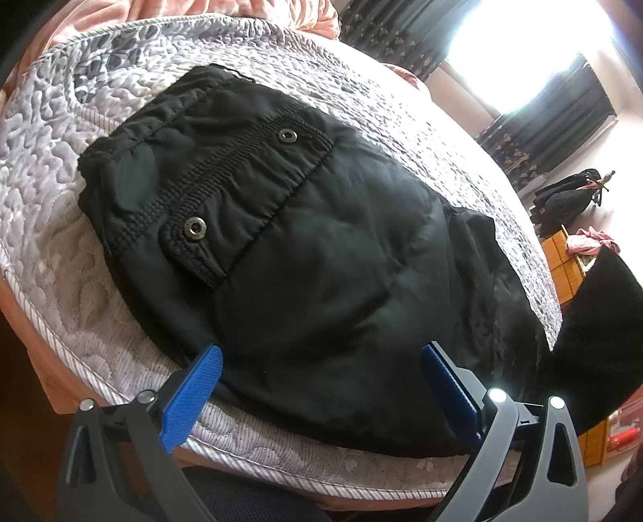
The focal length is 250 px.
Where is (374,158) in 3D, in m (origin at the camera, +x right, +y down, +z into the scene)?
(0.040, -0.086, 0.170)

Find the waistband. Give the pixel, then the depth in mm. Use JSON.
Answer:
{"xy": [159, 116], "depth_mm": 106}

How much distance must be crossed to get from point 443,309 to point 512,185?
3.860m

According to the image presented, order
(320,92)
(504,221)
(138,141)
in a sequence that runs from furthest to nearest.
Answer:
1. (504,221)
2. (320,92)
3. (138,141)

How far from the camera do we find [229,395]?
0.107 meters

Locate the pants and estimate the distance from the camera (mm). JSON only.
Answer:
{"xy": [322, 261], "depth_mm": 132}

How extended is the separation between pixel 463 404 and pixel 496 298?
19.9 cm

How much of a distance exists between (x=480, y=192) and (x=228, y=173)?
0.554 meters

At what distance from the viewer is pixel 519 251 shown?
1.538 ft

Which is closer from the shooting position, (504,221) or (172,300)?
(172,300)

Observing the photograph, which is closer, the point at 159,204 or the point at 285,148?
the point at 159,204

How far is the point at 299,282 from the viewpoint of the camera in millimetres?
126

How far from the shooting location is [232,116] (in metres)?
0.130

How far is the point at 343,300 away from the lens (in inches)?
5.19

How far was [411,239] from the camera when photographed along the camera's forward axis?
0.538ft

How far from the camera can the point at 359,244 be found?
144 mm

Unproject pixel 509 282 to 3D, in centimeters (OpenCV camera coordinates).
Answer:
(23.3, 1.1, 24.0)

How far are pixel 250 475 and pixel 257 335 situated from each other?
83mm

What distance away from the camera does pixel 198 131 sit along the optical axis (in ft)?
0.394
